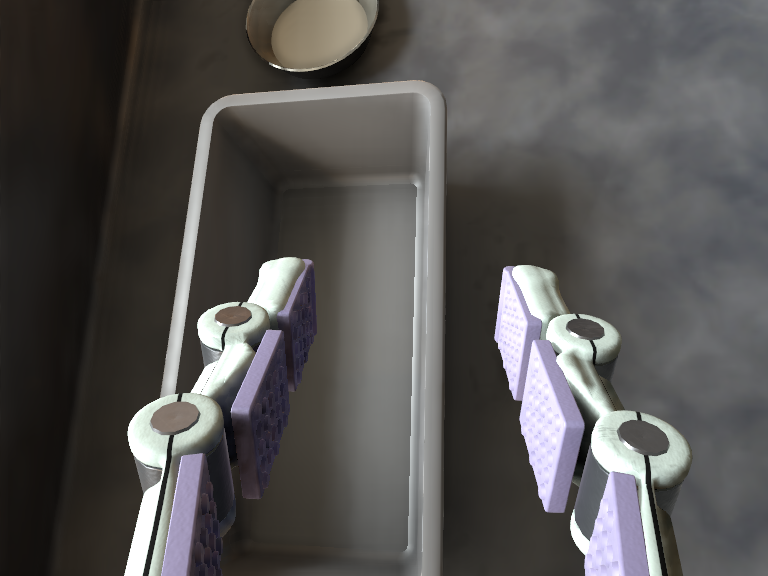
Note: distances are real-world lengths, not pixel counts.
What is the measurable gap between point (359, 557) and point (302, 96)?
236 mm

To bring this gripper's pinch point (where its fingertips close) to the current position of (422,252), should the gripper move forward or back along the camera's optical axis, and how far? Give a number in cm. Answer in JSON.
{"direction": "forward", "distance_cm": 19.0}

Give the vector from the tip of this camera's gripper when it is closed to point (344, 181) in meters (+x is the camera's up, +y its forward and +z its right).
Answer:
(0.077, 0.215, -0.030)

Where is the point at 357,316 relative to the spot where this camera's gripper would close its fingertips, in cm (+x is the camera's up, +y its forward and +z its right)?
(-0.5, 18.9, -2.1)

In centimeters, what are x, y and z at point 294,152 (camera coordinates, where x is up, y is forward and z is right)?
(7.9, 33.5, -5.2)

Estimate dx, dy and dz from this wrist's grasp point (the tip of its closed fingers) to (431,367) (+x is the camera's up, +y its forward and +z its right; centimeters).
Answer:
(-2.3, 10.5, 1.5)

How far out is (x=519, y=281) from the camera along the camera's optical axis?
14.0 cm

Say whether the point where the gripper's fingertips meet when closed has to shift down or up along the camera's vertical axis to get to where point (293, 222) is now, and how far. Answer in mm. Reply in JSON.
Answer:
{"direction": "up", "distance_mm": 51}

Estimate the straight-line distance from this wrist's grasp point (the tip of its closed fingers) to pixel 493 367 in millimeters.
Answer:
181

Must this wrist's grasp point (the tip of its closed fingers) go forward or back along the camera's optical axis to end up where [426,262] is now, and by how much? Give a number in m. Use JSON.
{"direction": "forward", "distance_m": 0.129}

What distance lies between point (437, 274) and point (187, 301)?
120mm

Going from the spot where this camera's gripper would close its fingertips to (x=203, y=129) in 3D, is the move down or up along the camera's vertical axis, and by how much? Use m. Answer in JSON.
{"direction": "up", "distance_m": 0.094}

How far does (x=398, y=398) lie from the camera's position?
1.022 feet

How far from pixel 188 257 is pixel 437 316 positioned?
126mm

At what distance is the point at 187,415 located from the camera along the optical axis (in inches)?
3.71

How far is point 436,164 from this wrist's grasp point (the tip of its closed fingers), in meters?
0.151

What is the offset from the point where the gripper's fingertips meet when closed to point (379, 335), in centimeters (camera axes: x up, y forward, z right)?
(-1.5, 18.4, -0.8)

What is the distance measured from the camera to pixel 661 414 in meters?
0.288

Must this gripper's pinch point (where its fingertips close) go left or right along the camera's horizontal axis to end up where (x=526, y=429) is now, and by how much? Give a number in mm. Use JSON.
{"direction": "right", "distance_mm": 25}

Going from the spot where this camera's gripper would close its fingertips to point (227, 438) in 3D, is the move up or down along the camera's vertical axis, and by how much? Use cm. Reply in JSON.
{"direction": "down", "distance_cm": 1.7}
